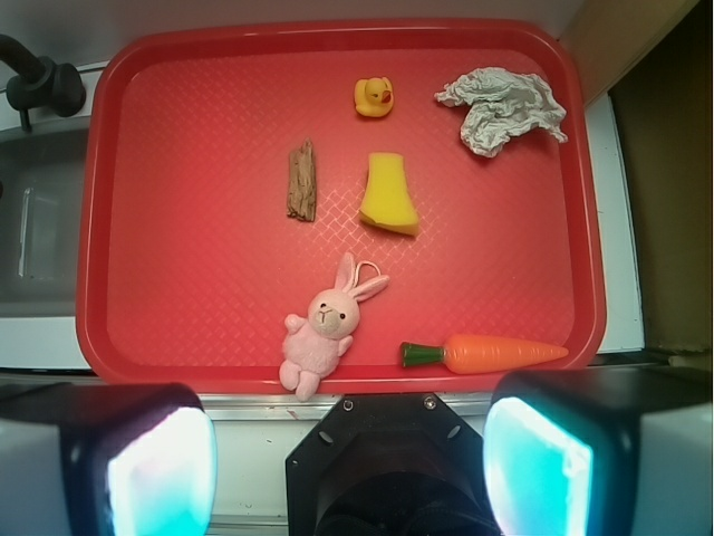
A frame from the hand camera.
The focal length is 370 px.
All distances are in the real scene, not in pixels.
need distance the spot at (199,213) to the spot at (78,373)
176 millimeters
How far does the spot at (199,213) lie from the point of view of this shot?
308 millimeters
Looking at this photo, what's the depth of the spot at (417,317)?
288 millimeters
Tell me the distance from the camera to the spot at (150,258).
305 millimeters
